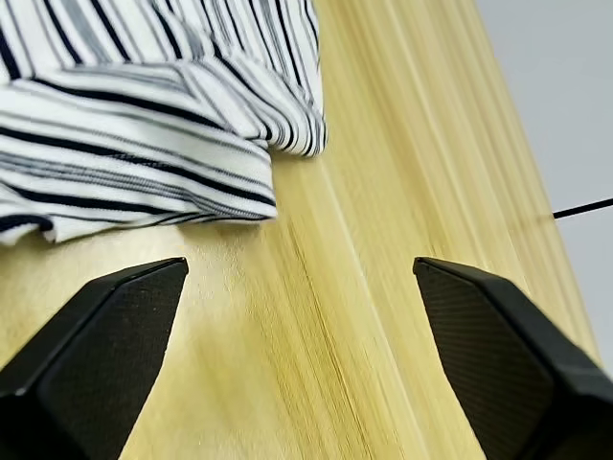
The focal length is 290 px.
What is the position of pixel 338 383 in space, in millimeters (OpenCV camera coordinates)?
(22, 86, 182)

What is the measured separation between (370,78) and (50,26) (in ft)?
0.856

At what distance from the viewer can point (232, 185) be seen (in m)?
0.140

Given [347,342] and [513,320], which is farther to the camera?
[347,342]

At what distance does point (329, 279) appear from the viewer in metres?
0.196

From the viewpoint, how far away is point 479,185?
1.355 ft

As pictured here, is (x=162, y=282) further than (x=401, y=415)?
No

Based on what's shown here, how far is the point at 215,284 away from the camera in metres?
0.147

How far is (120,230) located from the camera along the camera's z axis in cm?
12.5

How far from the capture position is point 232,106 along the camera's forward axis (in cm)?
14.3

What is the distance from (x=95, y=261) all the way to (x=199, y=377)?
0.067 metres

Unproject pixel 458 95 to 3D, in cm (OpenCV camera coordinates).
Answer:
(23.6, -23.0, 44.4)

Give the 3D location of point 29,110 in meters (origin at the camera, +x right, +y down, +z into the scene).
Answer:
(-0.098, -0.048, 0.102)

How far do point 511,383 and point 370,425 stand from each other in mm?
158

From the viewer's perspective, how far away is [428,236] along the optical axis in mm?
290

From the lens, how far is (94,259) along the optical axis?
116mm

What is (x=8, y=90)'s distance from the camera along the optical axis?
0.099m

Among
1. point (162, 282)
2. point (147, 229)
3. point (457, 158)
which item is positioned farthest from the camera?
point (457, 158)

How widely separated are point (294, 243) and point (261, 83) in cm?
9.8

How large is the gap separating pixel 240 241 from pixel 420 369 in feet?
0.574

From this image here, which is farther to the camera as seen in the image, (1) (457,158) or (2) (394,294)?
(1) (457,158)

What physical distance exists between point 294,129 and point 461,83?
1.391 feet

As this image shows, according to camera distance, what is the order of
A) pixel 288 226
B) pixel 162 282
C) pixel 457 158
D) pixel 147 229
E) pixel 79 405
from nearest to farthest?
pixel 79 405 < pixel 162 282 < pixel 147 229 < pixel 288 226 < pixel 457 158
